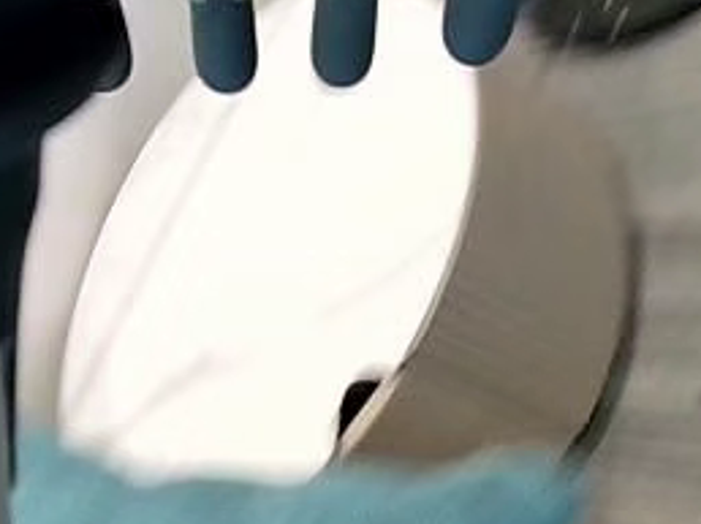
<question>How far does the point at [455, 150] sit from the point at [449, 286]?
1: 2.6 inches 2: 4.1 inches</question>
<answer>2</answer>
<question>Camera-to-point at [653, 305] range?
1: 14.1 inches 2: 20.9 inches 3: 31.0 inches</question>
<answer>3</answer>
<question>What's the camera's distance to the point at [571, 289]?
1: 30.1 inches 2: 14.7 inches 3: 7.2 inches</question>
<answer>1</answer>
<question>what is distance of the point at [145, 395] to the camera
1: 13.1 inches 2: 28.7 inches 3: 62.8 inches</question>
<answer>2</answer>
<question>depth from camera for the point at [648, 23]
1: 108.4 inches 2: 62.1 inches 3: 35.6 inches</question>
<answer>3</answer>
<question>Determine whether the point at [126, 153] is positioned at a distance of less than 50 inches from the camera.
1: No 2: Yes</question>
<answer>2</answer>
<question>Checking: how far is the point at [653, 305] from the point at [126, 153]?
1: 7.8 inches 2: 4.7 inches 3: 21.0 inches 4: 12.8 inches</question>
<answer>3</answer>
